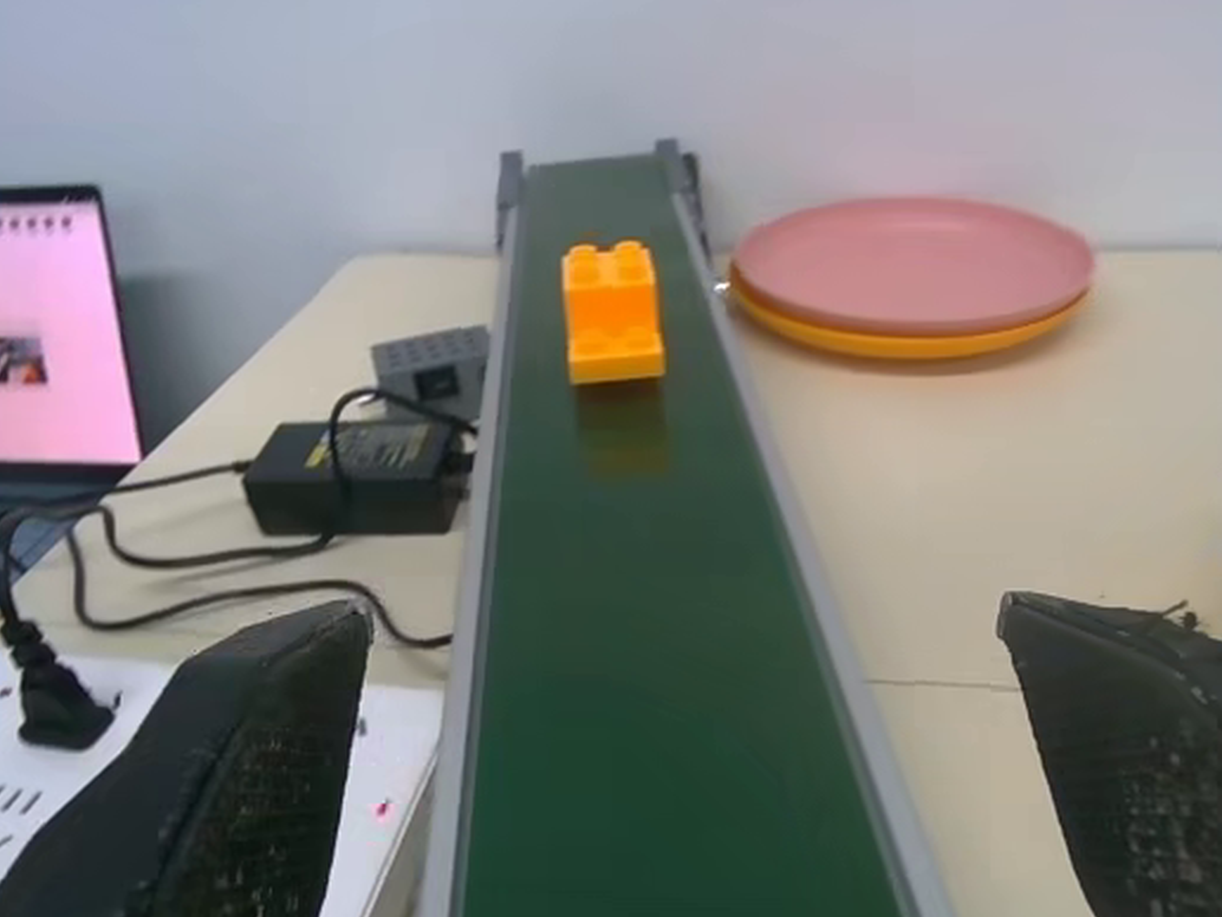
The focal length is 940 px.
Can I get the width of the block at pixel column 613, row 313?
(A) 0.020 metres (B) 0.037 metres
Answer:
B
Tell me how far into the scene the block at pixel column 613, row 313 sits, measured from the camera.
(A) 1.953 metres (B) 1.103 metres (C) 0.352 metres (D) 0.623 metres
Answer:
C
